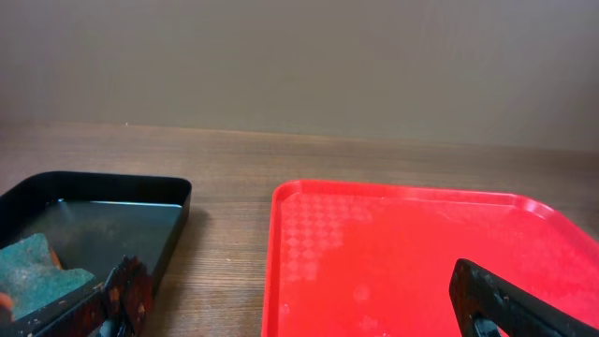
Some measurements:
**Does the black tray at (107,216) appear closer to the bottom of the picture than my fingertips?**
No

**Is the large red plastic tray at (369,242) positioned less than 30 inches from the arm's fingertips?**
Yes

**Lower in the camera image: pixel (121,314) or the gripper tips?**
Pixel (121,314)

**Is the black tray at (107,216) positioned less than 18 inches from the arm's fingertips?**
Yes

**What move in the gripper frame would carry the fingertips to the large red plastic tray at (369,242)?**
3.2 inches right, 6.5 inches down, 8.4 inches forward

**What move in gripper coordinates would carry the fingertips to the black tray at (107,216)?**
8.8 inches left, 5.2 inches down, 8.6 inches forward

